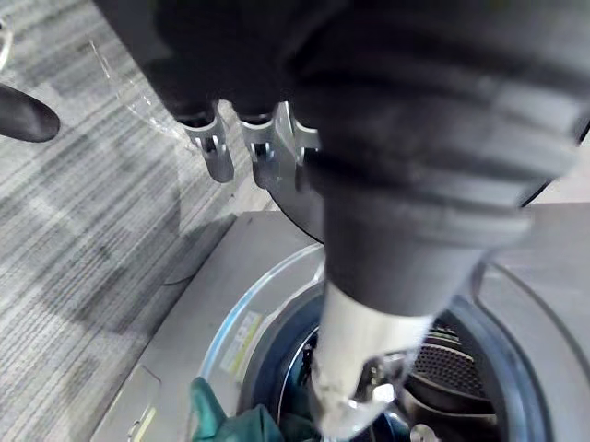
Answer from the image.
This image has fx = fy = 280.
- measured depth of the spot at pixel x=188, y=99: 2.9 inches
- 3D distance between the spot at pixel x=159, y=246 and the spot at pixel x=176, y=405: 11.0 inches
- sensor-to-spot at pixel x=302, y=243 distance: 18.8 inches
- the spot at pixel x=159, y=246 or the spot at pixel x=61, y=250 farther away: the spot at pixel x=159, y=246
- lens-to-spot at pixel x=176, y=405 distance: 15.8 inches
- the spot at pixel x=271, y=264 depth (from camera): 19.0 inches
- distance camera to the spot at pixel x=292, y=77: 2.2 inches
